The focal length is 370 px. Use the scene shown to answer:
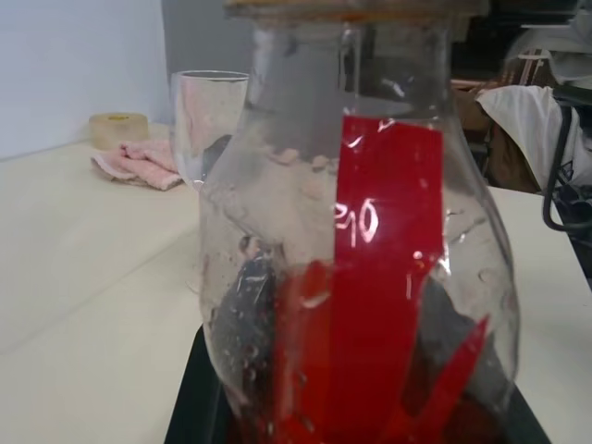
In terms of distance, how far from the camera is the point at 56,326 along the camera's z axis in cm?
26.7

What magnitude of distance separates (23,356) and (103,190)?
0.889ft

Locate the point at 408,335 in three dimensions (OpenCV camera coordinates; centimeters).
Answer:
(1.6, 1.5, 5.0)

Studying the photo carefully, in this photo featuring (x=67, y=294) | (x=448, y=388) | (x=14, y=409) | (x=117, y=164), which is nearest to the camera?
(x=448, y=388)

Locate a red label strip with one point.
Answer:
[384, 251]

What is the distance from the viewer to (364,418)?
0.065 meters

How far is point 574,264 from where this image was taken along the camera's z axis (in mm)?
381

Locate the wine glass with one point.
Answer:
[208,121]

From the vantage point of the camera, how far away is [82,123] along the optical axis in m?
0.670

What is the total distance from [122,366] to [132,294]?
2.89 inches

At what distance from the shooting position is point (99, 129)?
0.611 metres

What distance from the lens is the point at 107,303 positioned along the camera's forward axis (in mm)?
290

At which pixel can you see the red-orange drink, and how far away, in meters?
(301, 379), 0.064 meters

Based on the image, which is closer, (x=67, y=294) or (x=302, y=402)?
(x=302, y=402)

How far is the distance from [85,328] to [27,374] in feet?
0.145

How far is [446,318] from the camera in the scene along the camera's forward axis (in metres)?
0.055

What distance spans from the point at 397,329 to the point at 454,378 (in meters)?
0.023

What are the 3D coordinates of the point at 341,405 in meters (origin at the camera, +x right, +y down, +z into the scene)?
(0.008, 0.032, 0.065)

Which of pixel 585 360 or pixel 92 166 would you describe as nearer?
pixel 585 360

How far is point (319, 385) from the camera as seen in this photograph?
0.064 meters
